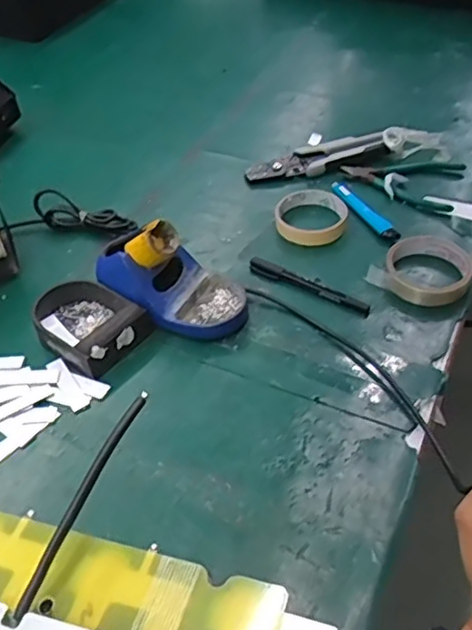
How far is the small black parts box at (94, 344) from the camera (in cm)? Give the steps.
Edge pixels: (48, 290), (127, 355)
Actual span across the line of sight ≈ 9.7 cm
Span in the image = sqrt((127 - 48)^2 + (355 - 290)^2) = 102 px
Focal length ≈ 610 px
Depth = focal length * actual span / span in the image = 610 * 9.7 / 102 = 58.0 cm
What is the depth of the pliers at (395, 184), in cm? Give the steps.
Edge pixels: (345, 165), (458, 178)
Actual span across the line of sight ≈ 14.3 cm
Span in the image = sqrt((458 - 345)^2 + (178 - 165)^2) = 114 px
Depth = focal length * actual span / span in the image = 610 * 14.3 / 114 = 76.5 cm
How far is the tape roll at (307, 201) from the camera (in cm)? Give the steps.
Edge pixels: (274, 215), (348, 215)
Actual span across the line of sight ≈ 8.5 cm
Span in the image = 348 - 274 = 74 px
Depth = focal length * actual span / span in the image = 610 * 8.5 / 74 = 70.1 cm
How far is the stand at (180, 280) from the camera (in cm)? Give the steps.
Edge pixels: (118, 238), (227, 337)
Actual span across the line of sight ≈ 14.2 cm
Span in the image = sqrt((227 - 118)^2 + (337 - 238)^2) = 147 px
Depth = focal length * actual span / span in the image = 610 * 14.2 / 147 = 58.9 cm
